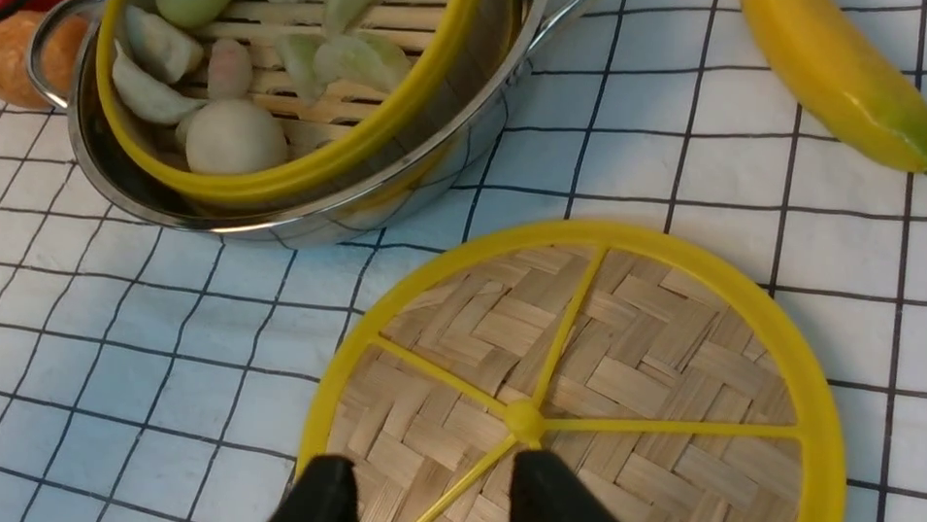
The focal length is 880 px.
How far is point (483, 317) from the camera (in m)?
0.396
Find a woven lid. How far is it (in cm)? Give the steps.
Pixel: (677, 402)
Edges: (308, 424), (835, 420)
Apparent size = sqrt((835 - 308)^2 + (424 - 420)^2) = 527 px
True size ≈ 21.5 cm
Distance = focal length * true size / apparent size = 880 * 21.5 / 527 = 35.9 cm
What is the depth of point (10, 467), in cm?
47.7
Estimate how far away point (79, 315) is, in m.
0.513
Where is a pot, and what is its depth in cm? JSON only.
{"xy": [392, 191], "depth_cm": 41.1}
